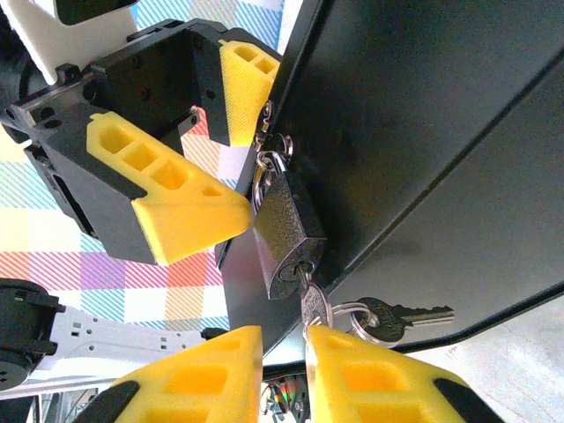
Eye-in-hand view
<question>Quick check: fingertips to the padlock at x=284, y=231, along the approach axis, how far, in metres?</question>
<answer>around 0.029 m</answer>
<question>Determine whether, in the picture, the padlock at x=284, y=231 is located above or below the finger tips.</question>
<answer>above</answer>
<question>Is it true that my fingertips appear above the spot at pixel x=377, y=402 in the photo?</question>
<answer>yes</answer>
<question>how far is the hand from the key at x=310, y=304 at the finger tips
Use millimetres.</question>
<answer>around 17 mm</answer>
